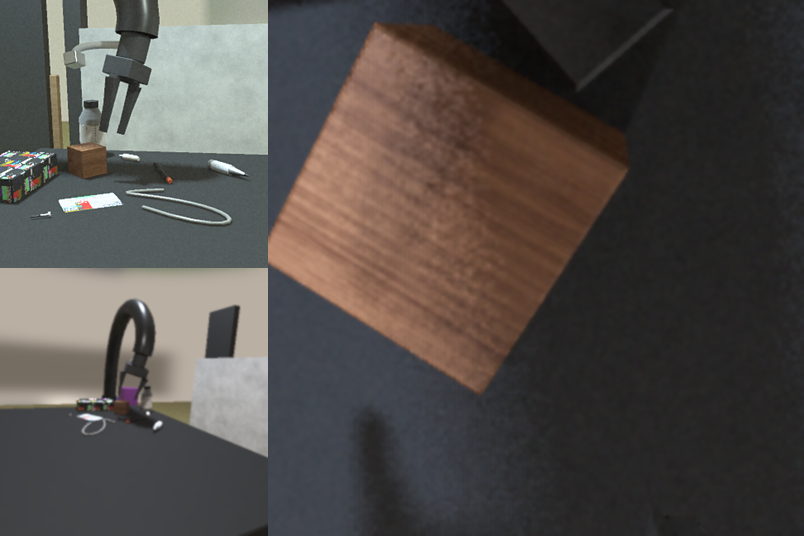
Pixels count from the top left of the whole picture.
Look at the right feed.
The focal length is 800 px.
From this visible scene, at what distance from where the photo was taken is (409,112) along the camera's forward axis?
0.14 meters

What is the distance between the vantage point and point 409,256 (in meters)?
0.14

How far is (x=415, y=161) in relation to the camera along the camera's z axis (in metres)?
0.14

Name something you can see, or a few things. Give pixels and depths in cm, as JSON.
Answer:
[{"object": "cube", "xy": [445, 197], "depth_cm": 14.0}]

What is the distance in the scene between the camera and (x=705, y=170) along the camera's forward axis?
185mm

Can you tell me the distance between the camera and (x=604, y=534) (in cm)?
21.3

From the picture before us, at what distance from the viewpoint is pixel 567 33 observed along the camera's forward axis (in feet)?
0.48
